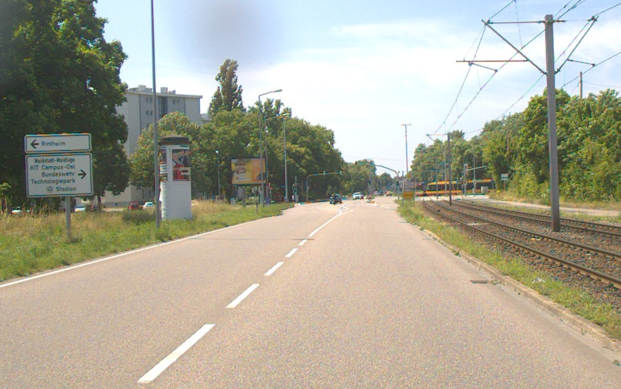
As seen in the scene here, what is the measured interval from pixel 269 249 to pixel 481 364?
50.1ft

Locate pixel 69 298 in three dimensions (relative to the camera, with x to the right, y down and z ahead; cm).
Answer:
(-354, 145, 1244)

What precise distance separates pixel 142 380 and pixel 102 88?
38.2 m

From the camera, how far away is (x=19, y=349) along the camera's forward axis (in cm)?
835

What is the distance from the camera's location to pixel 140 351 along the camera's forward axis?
8148 millimetres

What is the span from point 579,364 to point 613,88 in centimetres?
6909

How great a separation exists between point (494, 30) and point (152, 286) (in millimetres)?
18888

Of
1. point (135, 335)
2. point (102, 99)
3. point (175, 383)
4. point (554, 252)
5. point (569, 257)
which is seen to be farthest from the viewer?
point (102, 99)

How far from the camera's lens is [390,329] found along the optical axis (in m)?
9.48

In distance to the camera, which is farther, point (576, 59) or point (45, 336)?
point (576, 59)

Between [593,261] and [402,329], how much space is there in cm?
929

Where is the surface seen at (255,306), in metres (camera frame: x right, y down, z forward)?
(-0.74, 1.46, 11.33)

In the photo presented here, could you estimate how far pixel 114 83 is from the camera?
4710 cm

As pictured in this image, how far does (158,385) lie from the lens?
22.0 feet

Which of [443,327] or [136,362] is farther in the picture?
[443,327]

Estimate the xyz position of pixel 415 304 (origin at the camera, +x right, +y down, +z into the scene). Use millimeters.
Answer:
(1487, 1485, 11563)

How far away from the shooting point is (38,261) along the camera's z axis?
56.8 ft

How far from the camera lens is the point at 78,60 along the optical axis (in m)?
41.4

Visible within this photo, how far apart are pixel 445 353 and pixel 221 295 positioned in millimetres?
5274

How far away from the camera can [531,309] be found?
11083mm

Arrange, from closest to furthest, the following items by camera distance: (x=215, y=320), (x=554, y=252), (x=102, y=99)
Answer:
(x=215, y=320) < (x=554, y=252) < (x=102, y=99)

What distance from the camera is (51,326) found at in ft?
31.9

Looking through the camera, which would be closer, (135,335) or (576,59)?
(135,335)
